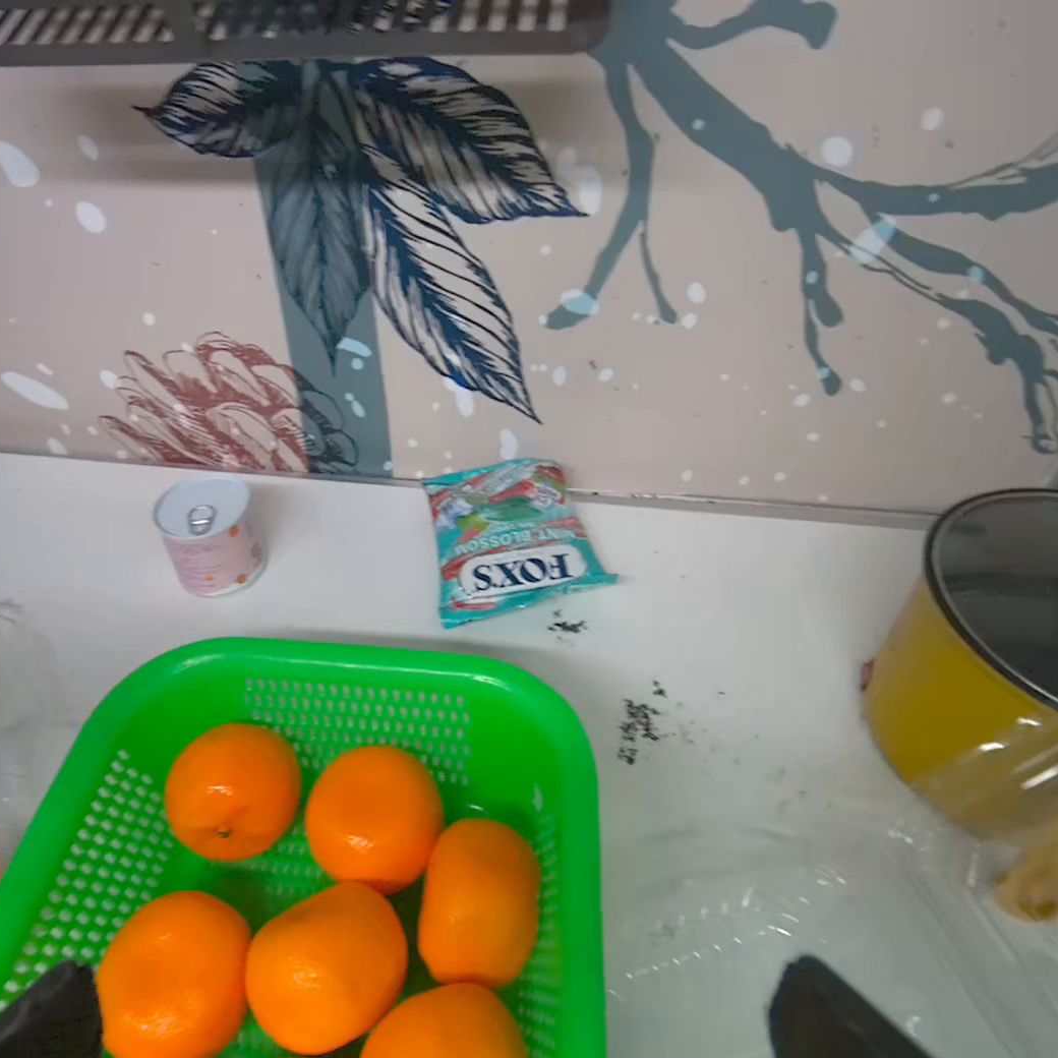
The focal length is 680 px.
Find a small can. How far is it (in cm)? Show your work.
Pixel: (213, 544)
Opposite edges: (195, 475), (223, 593)
Size in the image = √((223 − 195)² + (593 − 475)²) = 121 px
Actual size ≈ 9.3 cm
Distance from the camera = focal length × actual size / size in the image = 680 × 9.3 / 121 = 52.3 cm
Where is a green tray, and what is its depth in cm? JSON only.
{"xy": [497, 740], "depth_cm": 38.5}
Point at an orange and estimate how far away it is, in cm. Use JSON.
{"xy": [172, 963], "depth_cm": 31.8}
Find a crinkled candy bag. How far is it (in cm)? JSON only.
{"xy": [512, 540], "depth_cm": 53.6}
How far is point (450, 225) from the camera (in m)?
0.526
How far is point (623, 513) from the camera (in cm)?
59.8
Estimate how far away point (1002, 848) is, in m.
0.350
